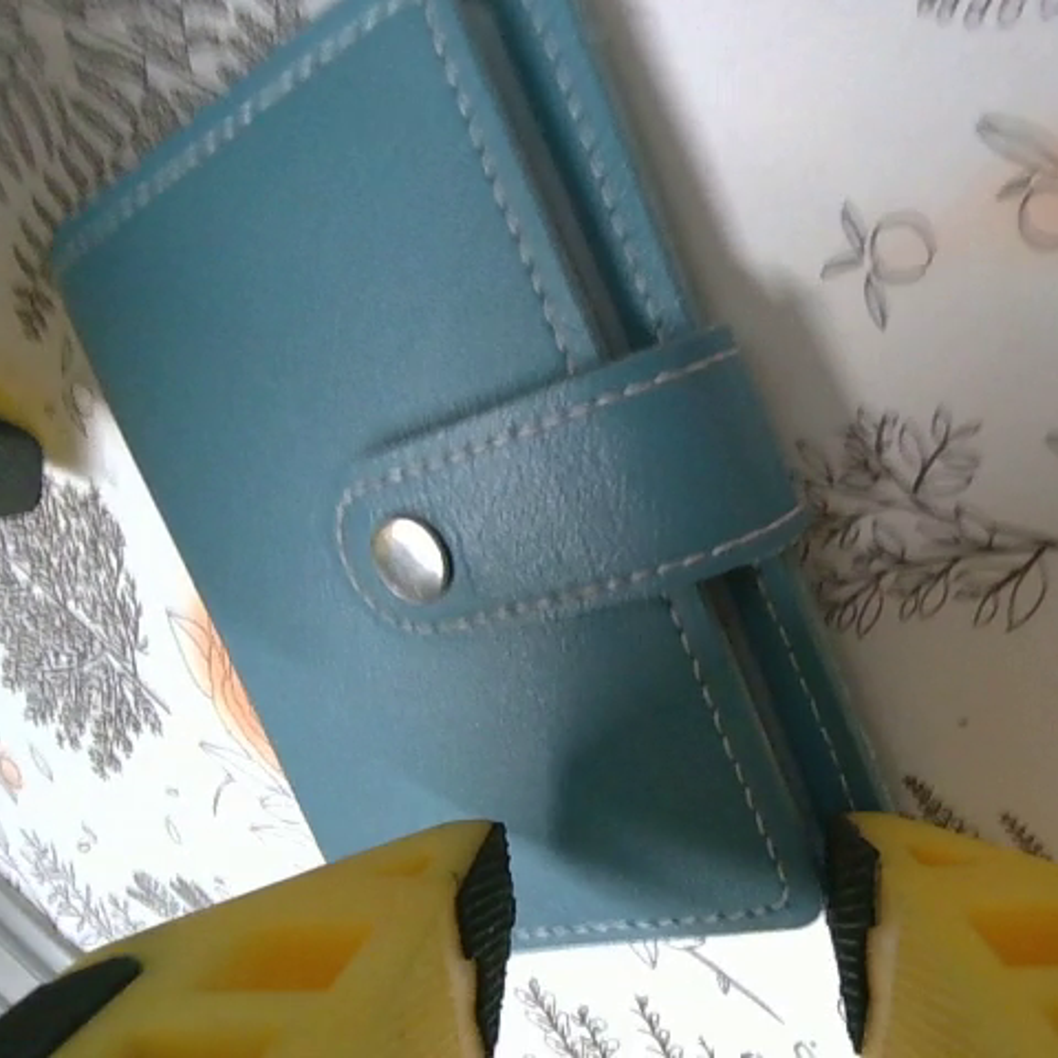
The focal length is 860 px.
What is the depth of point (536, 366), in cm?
8.3
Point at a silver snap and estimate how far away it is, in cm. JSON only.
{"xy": [411, 552], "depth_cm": 9.2}
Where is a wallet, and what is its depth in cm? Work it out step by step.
Location: (459, 461)
Opposite edges: (271, 56), (690, 933)
Apparent span = √((690 - 271)² + (933 - 56)²) = 972 px
True span ≈ 10.3 cm
Distance = focal length × true span / apparent span = 860 × 10.3 / 972 = 9.1 cm
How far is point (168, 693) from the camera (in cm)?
15.1
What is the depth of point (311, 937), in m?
0.069
